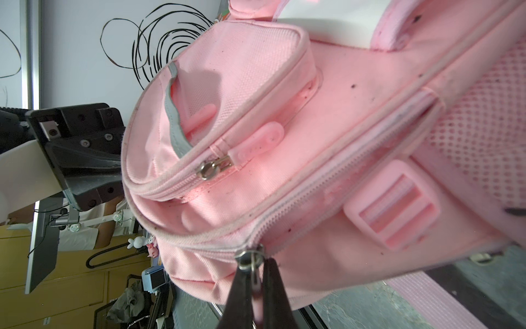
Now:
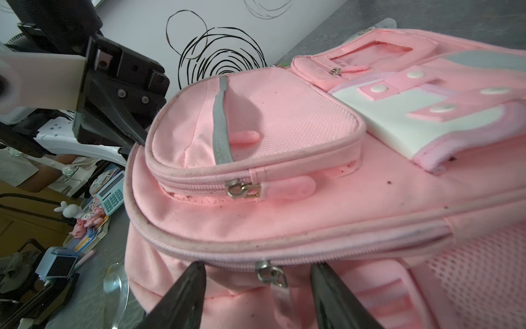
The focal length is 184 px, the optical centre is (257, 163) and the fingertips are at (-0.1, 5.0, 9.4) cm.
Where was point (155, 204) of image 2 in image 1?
[160, 215]
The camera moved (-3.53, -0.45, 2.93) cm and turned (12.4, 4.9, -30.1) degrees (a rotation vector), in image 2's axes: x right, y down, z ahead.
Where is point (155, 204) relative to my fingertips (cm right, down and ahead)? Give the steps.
In image 1: (160, 215)
Lens distortion: small, but non-square pixels can throw off triangulation
Estimated depth ≈ 10.9 cm
Right of the camera = (x - centre x) * depth / focal length = (155 - 257) * 10.9 / 184 = -6.0 cm
Down from the camera = (y - centre y) * depth / focal length = (204 - 163) * 10.9 / 184 = 2.4 cm
From the fingertips = (right, down, depth) - fingertips = (-6.0, 2.4, 10.9) - (-0.1, 5.0, 9.4) = (-5.9, -2.6, 1.5) cm
Between the fingers? no
